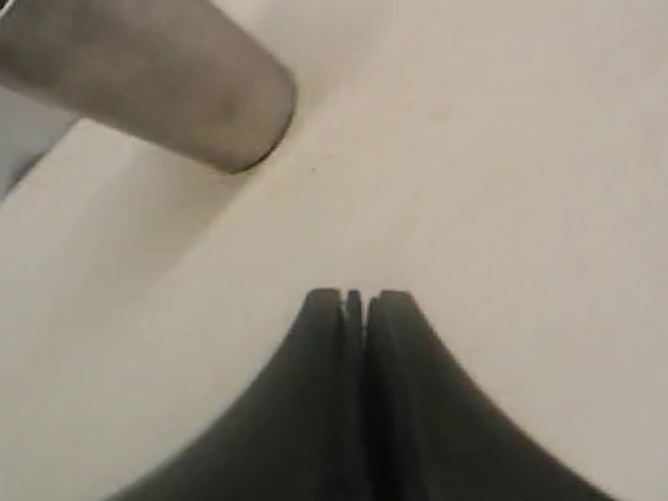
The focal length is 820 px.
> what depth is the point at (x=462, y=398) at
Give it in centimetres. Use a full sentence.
Seen from the camera, the point at (x=462, y=398) lies at a depth of 9 centimetres.
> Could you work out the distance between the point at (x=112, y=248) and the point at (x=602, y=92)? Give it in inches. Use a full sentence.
The straight-line distance between the point at (x=112, y=248) and the point at (x=602, y=92) is 12 inches.
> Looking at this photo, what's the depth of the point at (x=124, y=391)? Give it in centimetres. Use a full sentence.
Relative to the camera, the point at (x=124, y=391) sits at a depth of 43 centimetres.
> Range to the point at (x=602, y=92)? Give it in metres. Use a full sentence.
Measured from the camera, the point at (x=602, y=92) is 0.29 metres away.
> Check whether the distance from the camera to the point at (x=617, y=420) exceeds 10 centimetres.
Yes
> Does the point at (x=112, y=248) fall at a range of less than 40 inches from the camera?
Yes
